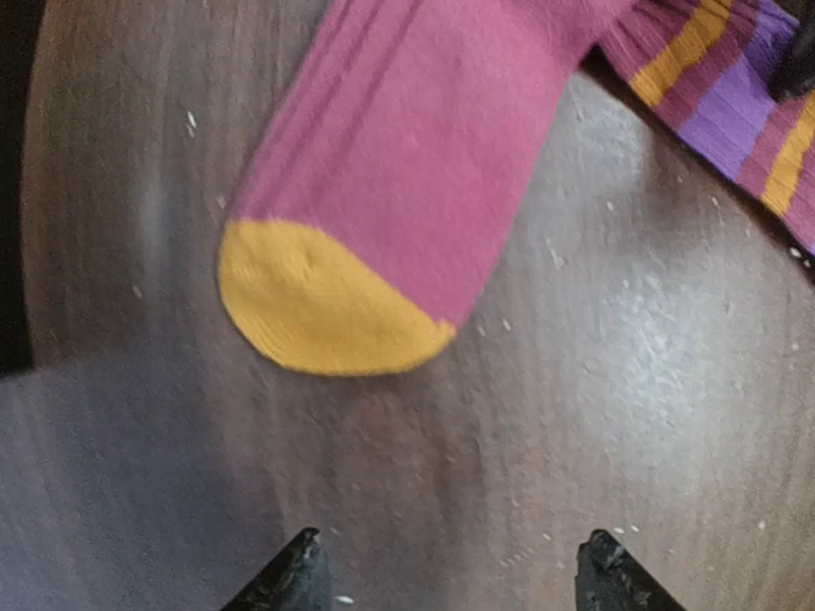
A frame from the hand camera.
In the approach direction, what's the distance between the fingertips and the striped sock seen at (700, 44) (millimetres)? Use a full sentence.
Moving straight along its axis, the tool tip reaches the level of the striped sock seen at (700, 44) after 70 millimetres.
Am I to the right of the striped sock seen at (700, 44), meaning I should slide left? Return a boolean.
false
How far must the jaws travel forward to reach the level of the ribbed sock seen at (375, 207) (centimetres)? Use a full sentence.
In the pointing direction, the distance still to close between the jaws and the ribbed sock seen at (375, 207) is 4.0 centimetres.
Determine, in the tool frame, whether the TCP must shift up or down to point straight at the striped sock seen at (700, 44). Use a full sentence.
In the gripper's frame, the vertical direction toward the striped sock seen at (700, 44) is up.
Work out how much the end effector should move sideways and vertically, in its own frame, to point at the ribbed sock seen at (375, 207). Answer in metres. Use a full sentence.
The in-plane displacement from the gripper axis to the ribbed sock seen at (375, 207) amounts to 0.018 metres left and 0.068 metres up.
